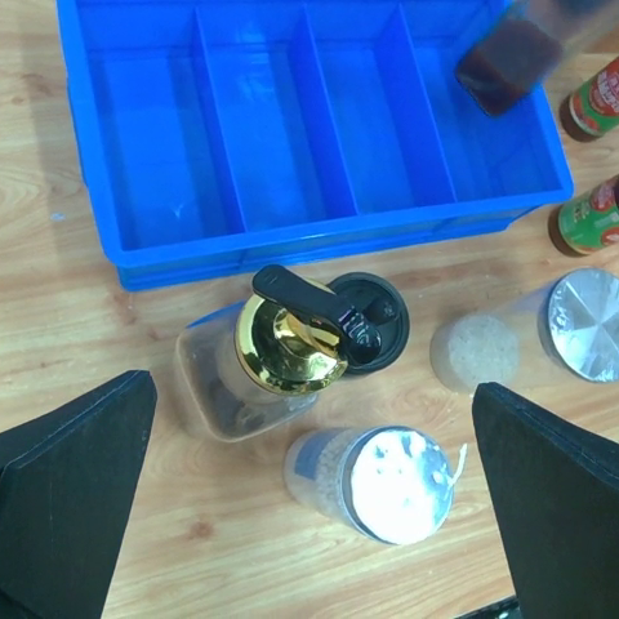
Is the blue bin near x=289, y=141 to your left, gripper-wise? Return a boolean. true
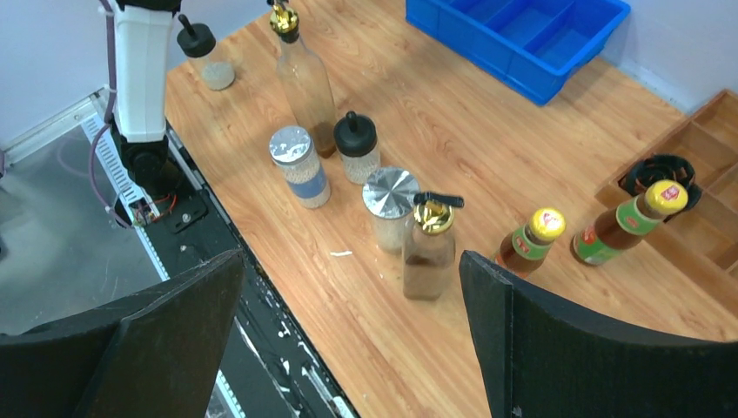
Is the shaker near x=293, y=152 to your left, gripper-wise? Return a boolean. true
